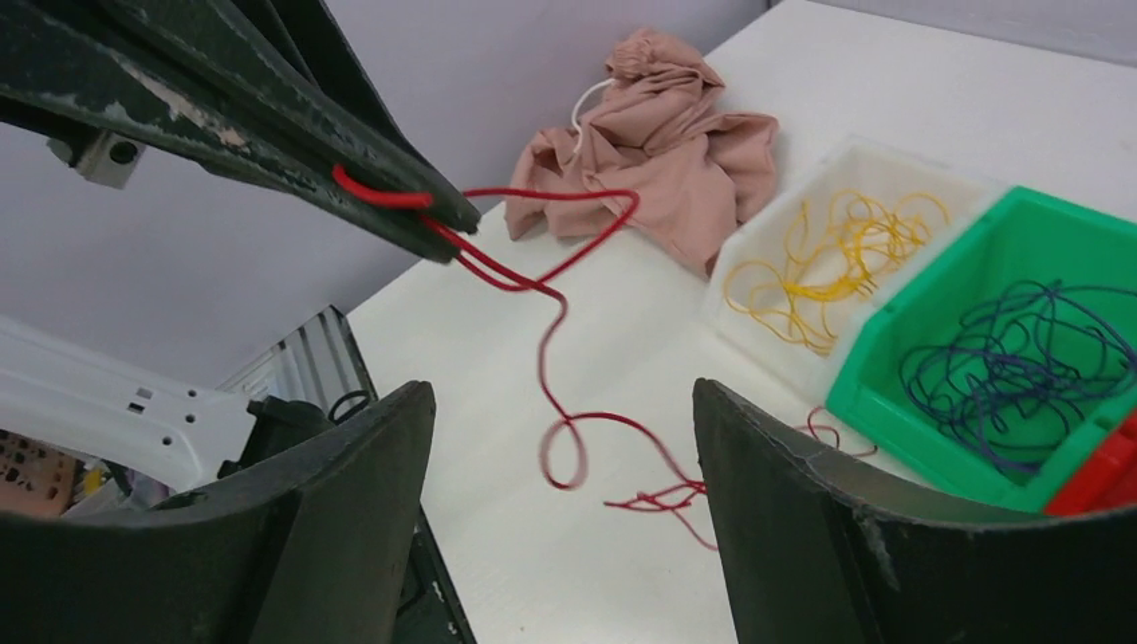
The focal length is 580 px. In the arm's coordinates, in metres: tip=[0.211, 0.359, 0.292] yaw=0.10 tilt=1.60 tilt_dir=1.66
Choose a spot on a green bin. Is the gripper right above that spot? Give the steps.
Green bin: at (909, 319)
Spot straight below the gripper: (735, 638)
Offset right in the picture ≈ 0.146 m
Offset up in the picture ≈ 0.153 m
Picture right, in the arm's axes = (cos(yaw), sin(yaw)) = (cos(0.10), sin(0.10)) = (0.995, 0.100)
Picture up, in the arm's axes = (-sin(yaw), cos(yaw)) = (-0.100, 0.995)
Move = offset right × picture right + offset up × picture up = 0.146 × (0.995, 0.100) + 0.153 × (-0.100, 0.995) = (0.130, 0.167) m
Target = tip + move = (0.211, 0.359) + (0.130, 0.167) = (0.341, 0.526) m
Length of the move = √(0.130² + 0.167²) = 0.212 m
Lined up (within 0.02 m)? 0.212 ≥ 0.02, so no
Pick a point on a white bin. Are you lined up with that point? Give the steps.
White bin: at (925, 172)
Spot straight below the gripper: (735, 638)
Offset right in the picture ≈ 0.195 m
Offset up in the picture ≈ 0.262 m
Picture right, in the arm's axes = (cos(yaw), sin(yaw)) = (cos(0.10), sin(0.10)) = (0.995, 0.100)
Picture up, in the arm's axes = (-sin(yaw), cos(yaw)) = (-0.100, 0.995)
Move = offset right × picture right + offset up × picture up = 0.195 × (0.995, 0.100) + 0.262 × (-0.100, 0.995) = (0.168, 0.280) m
Target = tip + move = (0.211, 0.359) + (0.168, 0.280) = (0.379, 0.639) m
Length of the move = √(0.168² + 0.280²) = 0.327 m
Lined up (within 0.02 m)? 0.327 ≥ 0.02, so no
